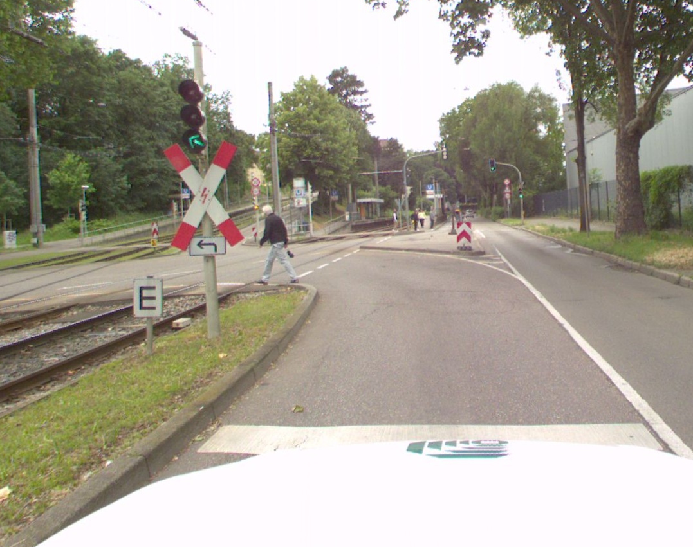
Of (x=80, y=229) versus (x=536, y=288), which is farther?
(x=80, y=229)

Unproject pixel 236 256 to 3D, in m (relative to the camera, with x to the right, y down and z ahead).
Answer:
(-4.54, -0.85, 28.60)

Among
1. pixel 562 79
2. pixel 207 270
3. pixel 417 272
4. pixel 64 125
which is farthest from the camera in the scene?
pixel 64 125

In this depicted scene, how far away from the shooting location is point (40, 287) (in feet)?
62.2

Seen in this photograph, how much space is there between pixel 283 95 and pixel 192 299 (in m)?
49.1

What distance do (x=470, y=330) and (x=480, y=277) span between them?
6096 mm

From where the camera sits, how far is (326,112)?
60.3m

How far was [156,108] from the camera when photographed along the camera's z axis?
234 feet

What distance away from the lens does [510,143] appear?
64325 millimetres

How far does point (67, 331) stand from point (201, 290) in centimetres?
369

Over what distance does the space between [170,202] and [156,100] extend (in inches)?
464

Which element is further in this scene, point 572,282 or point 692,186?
point 692,186

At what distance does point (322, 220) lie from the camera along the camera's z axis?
64.1 metres

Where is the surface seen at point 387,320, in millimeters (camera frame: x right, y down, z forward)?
(637, 629, 8831)

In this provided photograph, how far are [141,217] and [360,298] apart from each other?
199 ft

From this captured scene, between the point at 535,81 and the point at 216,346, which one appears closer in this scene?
the point at 216,346

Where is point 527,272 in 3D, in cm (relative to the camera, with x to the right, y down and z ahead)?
(445, 0, 1470)

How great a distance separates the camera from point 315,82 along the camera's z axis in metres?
59.6

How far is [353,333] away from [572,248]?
18.1m

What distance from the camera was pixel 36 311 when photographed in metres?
13.4

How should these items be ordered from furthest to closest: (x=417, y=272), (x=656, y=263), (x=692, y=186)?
(x=692, y=186)
(x=417, y=272)
(x=656, y=263)

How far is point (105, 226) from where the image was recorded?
2289 inches

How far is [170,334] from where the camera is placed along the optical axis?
341 inches
